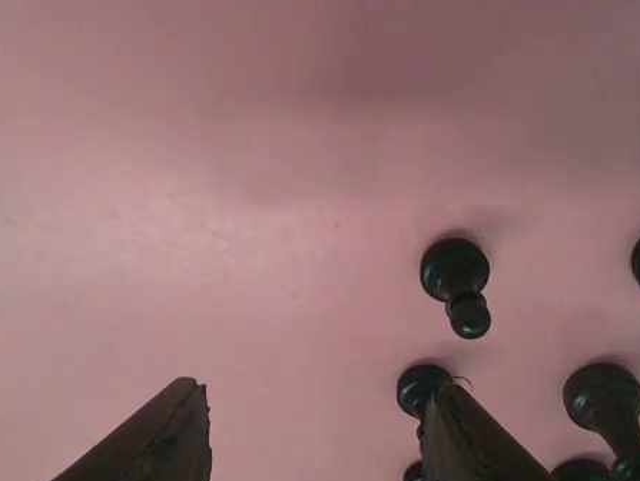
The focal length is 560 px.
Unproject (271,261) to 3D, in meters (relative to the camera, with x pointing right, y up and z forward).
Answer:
(-0.012, -0.005, 0.134)

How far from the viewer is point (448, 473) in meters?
0.084

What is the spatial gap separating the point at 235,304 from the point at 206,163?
1.48 inches

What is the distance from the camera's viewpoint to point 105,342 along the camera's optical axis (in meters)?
0.147

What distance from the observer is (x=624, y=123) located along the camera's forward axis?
0.116m

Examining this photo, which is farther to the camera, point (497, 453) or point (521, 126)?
point (521, 126)

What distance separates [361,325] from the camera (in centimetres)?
14.3

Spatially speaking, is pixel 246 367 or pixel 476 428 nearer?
pixel 476 428

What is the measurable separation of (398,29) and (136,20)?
5.1cm

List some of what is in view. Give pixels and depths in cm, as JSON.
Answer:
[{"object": "pink rectangular tray", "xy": [215, 88], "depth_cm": 11.3}]

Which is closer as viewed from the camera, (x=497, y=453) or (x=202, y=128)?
(x=497, y=453)

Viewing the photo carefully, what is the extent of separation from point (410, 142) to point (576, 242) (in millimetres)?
47

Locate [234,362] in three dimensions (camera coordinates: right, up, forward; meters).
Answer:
(-0.023, -0.032, 0.150)

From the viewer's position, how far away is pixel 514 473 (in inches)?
2.54

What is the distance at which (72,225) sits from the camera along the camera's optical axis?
12.9 centimetres

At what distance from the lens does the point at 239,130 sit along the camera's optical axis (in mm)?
118

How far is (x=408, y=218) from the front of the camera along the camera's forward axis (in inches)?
5.02

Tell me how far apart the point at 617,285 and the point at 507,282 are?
0.088ft
